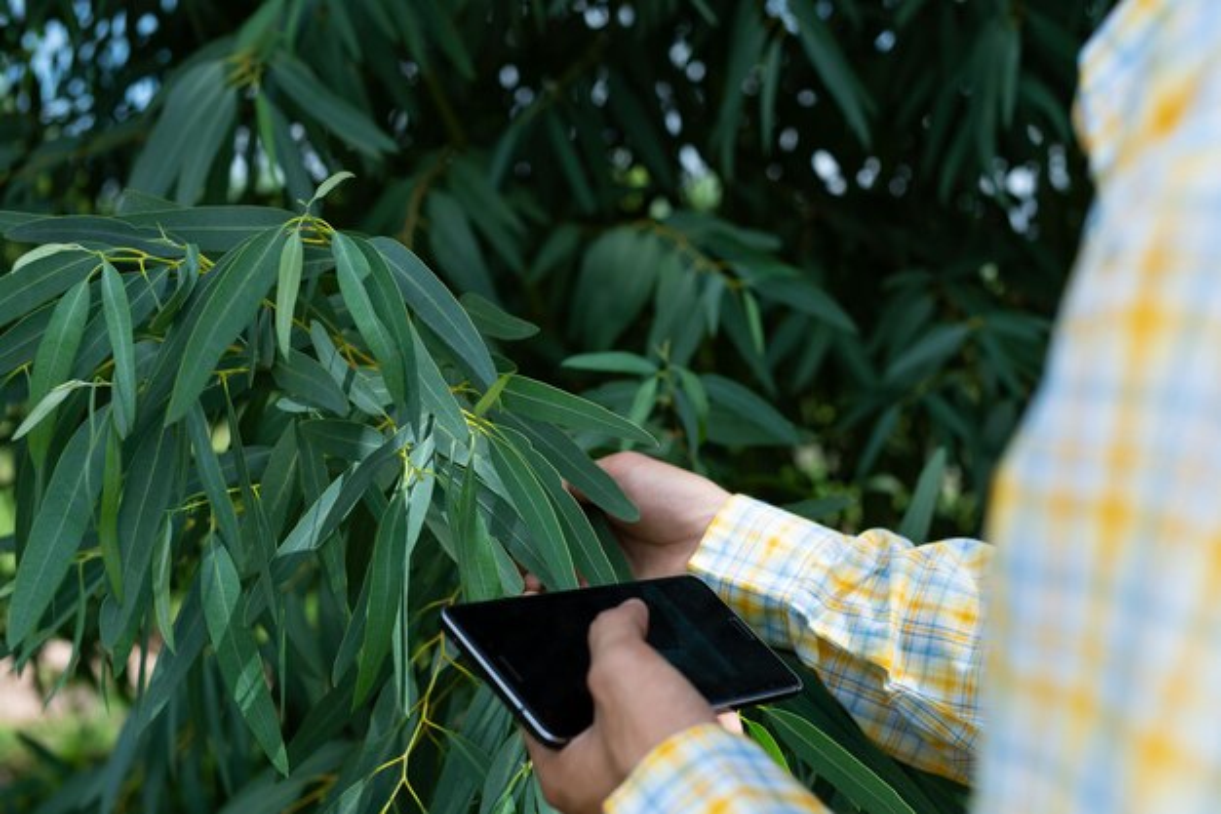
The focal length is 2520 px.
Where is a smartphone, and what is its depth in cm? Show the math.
Pixel: (558, 651)
Edges: (449, 635), (800, 682)
Apparent size = sqrt((800 - 449)^2 + (682 - 635)^2) = 354 px
Real size ≈ 15.0 cm
Depth = focal length * real size / apparent size = 2520 * 15.0 / 354 = 106.8 cm
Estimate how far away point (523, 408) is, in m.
1.29
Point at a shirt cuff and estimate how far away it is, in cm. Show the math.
Pixel: (761, 561)
Edges: (742, 494), (787, 647)
Apparent size = sqrt((787 - 742)^2 + (647 - 494)^2) = 159 px
Real size ≈ 8.4 cm
Depth = focal length * real size / apparent size = 2520 * 8.4 / 159 = 133.1 cm
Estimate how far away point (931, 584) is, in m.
1.28
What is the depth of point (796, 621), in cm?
131.4
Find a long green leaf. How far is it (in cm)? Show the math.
Pixel: (57, 528)
Edges: (12, 647), (104, 408)
Apparent size = sqrt((104 - 12)^2 + (647 - 408)^2) = 256 px
Real size ≈ 12.1 cm
Depth = focal length * real size / apparent size = 2520 * 12.1 / 256 = 119.1 cm
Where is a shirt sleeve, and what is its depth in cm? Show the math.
Pixel: (863, 621)
Edges: (722, 512), (976, 707)
Apparent size = sqrt((976 - 722)^2 + (707 - 512)^2) = 320 px
Real size ≈ 16.4 cm
Depth = focal length * real size / apparent size = 2520 * 16.4 / 320 = 129.2 cm
